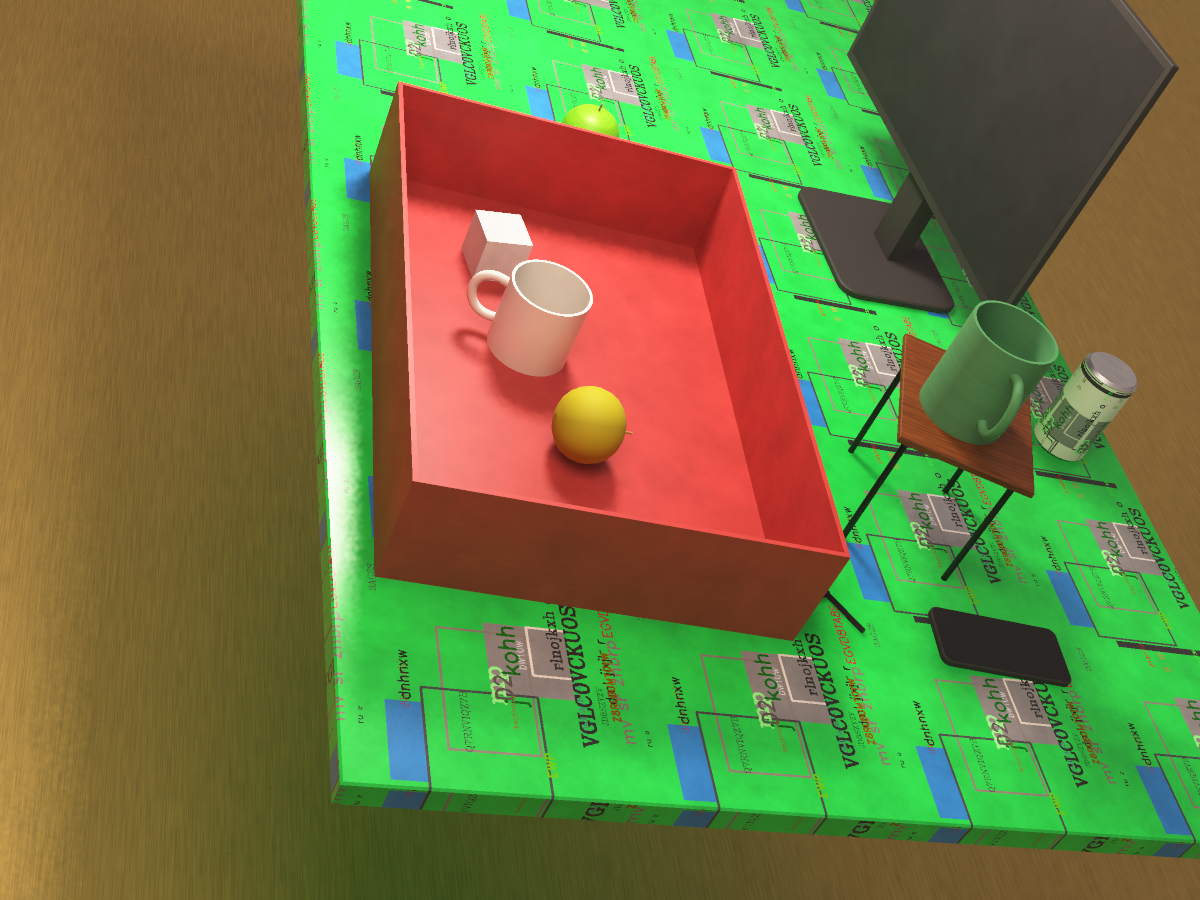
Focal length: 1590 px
Tell me how far into the scene the hex key @ x=844, y=612 sits, measured from the camera. No need to be exact.
1.5 m
Could you work out the distance between the hex key @ x=844, y=612 and the spot at pixel x=571, y=253? No need to be exact.
0.5 m
Quick one: depth of the phone @ x=998, y=647? No need to be exact.
1.6 m
